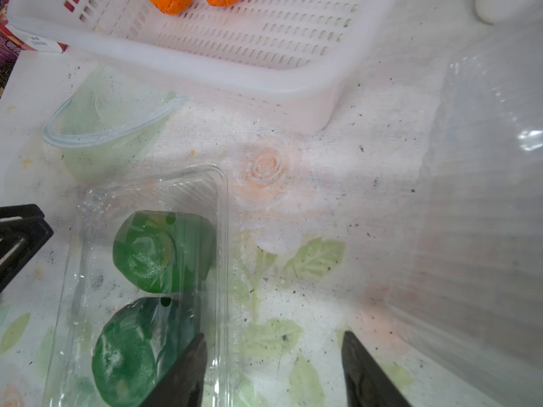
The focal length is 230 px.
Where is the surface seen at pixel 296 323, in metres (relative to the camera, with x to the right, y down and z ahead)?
(0.019, 0.088, 0.177)

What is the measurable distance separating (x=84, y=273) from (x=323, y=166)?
0.281 meters

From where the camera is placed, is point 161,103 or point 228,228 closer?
point 228,228

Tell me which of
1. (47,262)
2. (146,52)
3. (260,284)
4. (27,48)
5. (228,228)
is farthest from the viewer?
(27,48)

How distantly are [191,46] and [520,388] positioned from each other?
0.407 m

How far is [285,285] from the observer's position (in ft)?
0.611

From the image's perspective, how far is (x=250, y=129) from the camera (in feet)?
0.764

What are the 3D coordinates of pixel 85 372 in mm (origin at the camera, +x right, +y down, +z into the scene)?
(-186, 158, 223)

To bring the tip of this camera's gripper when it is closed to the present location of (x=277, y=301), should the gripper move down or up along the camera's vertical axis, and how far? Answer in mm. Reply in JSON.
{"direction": "down", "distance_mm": 21}

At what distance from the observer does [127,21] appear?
0.311 meters

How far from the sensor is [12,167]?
1.138ft

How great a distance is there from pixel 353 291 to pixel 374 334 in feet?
0.098

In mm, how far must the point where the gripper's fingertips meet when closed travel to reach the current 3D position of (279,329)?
95

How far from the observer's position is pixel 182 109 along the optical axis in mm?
269

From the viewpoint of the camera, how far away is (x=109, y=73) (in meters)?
0.333

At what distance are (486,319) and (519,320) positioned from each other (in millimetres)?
17

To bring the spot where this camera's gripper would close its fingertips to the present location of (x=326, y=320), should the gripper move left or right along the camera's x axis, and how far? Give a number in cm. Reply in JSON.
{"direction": "right", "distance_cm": 4.1}

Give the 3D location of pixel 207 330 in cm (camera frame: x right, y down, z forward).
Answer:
(-5.6, 10.4, 19.6)

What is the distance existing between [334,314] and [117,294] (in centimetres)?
21.6

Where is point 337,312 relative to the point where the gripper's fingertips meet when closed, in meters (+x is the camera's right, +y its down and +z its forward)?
(0.049, 0.023, 0.077)

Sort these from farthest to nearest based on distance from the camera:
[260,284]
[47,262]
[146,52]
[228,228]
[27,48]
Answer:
[27,48] → [47,262] → [228,228] → [260,284] → [146,52]

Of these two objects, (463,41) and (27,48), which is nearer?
(463,41)

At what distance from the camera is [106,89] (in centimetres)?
32.5

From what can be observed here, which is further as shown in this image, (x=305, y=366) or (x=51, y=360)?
(x=51, y=360)

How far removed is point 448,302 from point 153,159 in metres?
0.298

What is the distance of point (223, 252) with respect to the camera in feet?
0.688

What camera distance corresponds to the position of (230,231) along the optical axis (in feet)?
0.698
